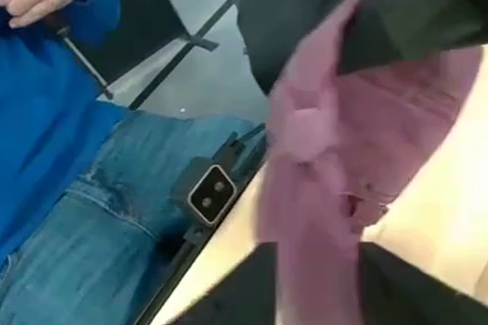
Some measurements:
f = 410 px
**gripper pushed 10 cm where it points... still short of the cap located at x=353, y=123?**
No.

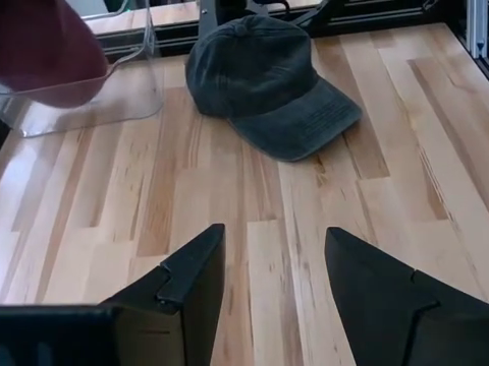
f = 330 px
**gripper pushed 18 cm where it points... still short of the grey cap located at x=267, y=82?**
Yes.

